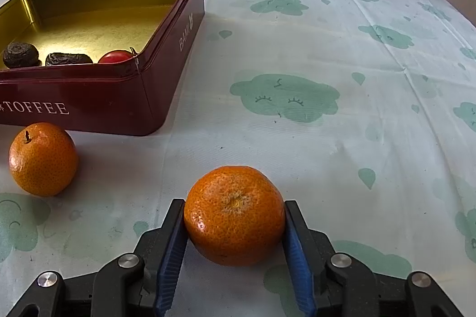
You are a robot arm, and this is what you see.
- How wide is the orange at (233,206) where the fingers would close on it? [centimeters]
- Roughly 3.8cm
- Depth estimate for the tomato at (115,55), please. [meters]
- Roughly 0.166m
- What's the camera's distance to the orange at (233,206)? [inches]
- Roughly 3.9in
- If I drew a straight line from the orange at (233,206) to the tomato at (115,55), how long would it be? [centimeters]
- Roughly 12.9cm
